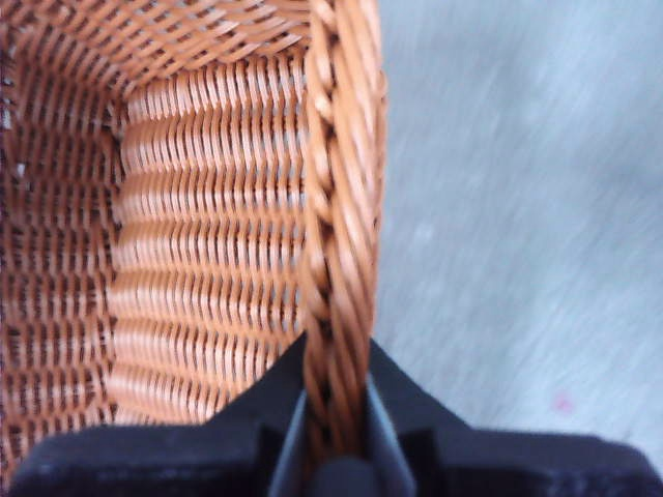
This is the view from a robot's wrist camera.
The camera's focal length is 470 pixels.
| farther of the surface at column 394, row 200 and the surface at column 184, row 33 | the surface at column 394, row 200 |
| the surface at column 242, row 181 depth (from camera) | 226 millimetres |
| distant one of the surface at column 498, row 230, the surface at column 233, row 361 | the surface at column 498, row 230 |
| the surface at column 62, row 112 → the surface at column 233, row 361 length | 159 millimetres |
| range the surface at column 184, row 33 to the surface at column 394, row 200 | 146 millimetres |
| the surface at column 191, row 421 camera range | 227 millimetres |
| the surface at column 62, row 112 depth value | 245 millimetres |
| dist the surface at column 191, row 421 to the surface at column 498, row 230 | 199 millimetres |
